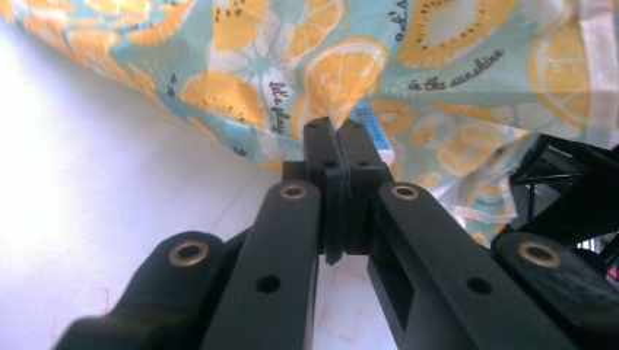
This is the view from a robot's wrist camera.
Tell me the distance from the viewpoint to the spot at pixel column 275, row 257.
6.1cm

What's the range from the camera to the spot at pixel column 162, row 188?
21.0cm

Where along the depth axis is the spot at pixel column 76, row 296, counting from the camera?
16.9cm

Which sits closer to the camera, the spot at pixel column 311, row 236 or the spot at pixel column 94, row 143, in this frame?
the spot at pixel column 311, row 236

